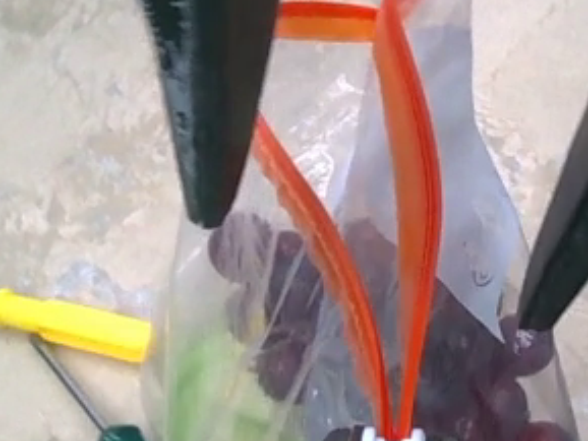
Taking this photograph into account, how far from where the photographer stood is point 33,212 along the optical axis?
1.593ft

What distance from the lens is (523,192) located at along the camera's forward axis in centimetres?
45.0

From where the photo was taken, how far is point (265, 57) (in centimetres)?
14.4

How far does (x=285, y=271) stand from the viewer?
9.33 inches

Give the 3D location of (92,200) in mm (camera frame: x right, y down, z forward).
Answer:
(-102, -9, 486)

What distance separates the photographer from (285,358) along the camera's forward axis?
0.759 feet

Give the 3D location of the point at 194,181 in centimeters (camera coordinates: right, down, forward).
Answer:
(-1.5, -0.6, 14.5)

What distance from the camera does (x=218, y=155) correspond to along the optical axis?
0.141 meters

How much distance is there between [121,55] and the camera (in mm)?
556

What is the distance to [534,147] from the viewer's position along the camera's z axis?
0.470m

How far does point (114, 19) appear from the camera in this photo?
578 mm

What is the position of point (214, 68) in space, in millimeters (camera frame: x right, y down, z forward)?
(-10, -21, 129)
